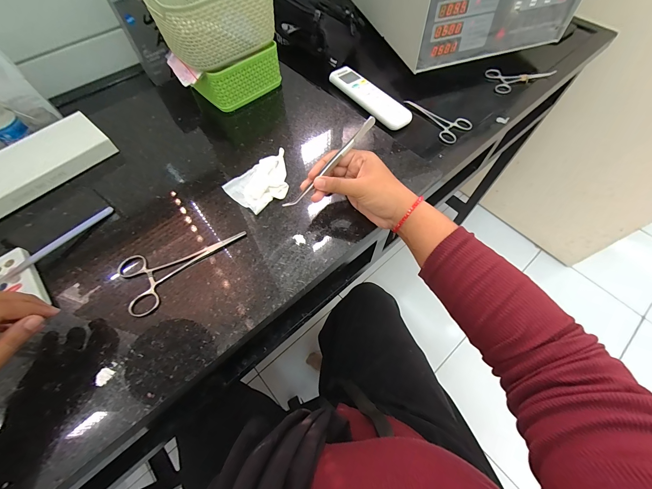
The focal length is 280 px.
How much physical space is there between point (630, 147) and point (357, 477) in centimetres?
107.2

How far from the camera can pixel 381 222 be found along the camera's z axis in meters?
0.338

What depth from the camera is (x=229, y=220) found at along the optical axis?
366 millimetres

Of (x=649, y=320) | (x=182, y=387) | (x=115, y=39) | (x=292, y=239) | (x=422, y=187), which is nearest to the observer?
(x=182, y=387)

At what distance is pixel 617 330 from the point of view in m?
1.032

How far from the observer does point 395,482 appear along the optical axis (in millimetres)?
193

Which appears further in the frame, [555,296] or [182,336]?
[555,296]

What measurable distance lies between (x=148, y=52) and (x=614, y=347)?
160.9cm

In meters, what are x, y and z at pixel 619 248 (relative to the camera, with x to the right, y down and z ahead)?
(1.285, 0.016, 1.218)

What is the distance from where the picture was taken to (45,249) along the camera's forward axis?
0.325m

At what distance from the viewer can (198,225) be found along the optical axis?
14.15 inches

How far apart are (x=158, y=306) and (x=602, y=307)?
1471 millimetres

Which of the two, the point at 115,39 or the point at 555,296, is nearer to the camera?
the point at 115,39

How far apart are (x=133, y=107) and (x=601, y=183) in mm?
1230

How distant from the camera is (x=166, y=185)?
0.382 metres

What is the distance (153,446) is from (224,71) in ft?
1.711

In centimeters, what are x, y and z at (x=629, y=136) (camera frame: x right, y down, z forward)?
(81.6, -29.1, 74.8)

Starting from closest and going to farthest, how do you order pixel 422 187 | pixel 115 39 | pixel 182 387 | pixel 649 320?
pixel 182 387, pixel 422 187, pixel 115 39, pixel 649 320

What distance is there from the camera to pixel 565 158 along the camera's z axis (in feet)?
2.904

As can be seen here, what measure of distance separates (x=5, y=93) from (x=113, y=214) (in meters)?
0.244

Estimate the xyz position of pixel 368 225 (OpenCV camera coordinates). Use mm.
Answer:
(54, -24, 358)

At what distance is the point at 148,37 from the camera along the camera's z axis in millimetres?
447

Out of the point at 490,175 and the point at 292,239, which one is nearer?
the point at 292,239
